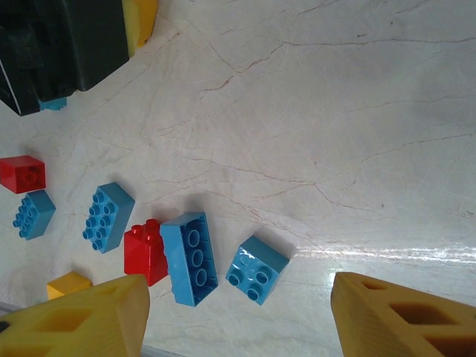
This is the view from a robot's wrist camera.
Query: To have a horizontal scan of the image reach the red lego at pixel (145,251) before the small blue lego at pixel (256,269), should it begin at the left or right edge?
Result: left
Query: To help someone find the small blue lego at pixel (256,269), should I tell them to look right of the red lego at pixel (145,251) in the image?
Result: yes
